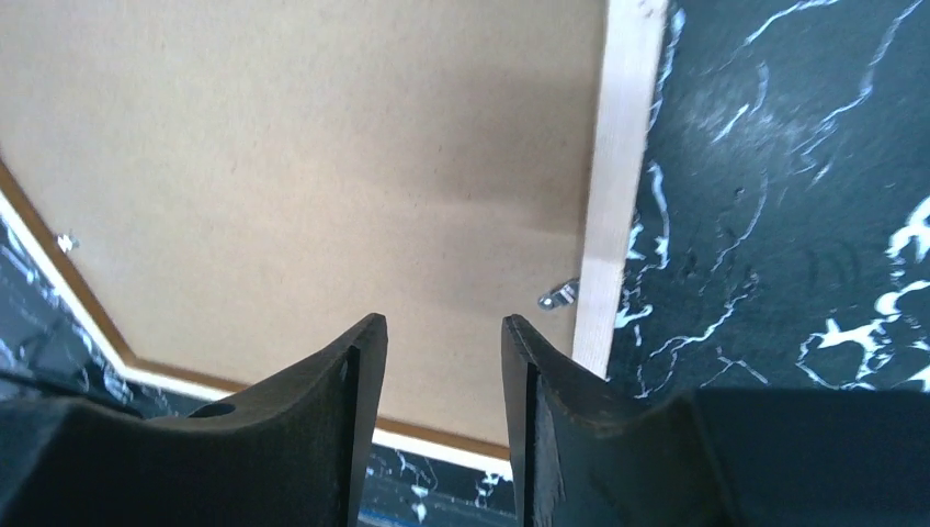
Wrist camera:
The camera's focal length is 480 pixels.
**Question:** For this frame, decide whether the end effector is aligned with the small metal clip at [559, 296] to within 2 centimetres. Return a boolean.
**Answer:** False

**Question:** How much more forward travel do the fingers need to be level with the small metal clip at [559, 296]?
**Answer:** 3.3 centimetres

